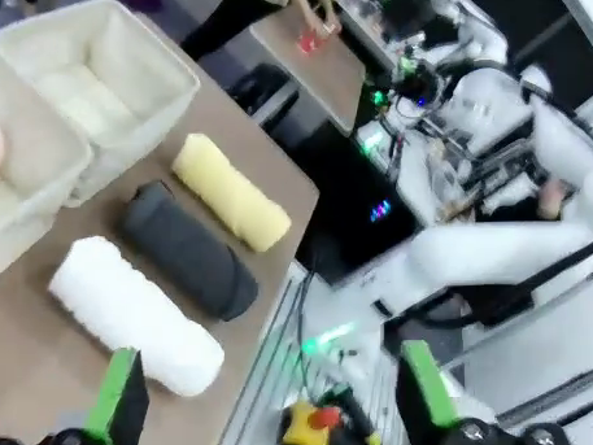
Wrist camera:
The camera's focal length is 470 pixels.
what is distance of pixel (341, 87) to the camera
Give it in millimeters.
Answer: Roughly 2081mm.
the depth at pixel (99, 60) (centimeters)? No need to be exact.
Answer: Roughly 71cm.
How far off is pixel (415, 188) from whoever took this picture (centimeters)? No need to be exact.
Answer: Roughly 207cm.
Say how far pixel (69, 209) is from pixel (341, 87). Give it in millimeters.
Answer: Roughly 1716mm.
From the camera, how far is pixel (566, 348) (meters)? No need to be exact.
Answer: Roughly 2.40m.
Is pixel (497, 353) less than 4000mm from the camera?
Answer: Yes.
